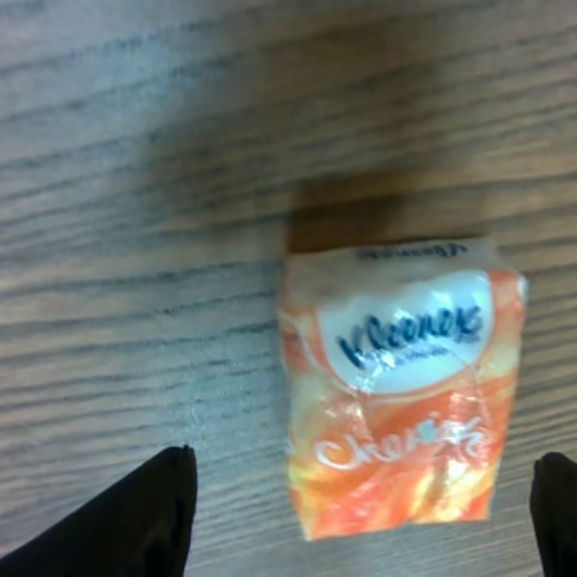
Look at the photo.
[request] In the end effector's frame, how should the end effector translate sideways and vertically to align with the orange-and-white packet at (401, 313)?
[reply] Right 0.7 centimeters / up 2.4 centimeters.
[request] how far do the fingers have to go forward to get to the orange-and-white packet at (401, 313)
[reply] Approx. 1.8 centimeters.
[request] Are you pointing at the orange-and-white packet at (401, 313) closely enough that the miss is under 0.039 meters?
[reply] Yep.
